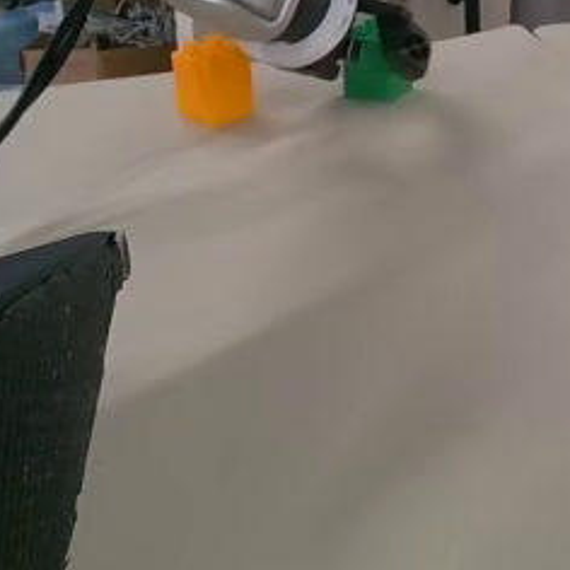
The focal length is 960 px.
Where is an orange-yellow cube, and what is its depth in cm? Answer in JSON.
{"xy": [211, 83], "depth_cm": 53.7}
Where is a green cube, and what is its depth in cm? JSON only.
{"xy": [368, 66], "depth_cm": 57.0}
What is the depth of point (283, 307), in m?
0.370
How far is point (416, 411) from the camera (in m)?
0.310
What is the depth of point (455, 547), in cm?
25.6
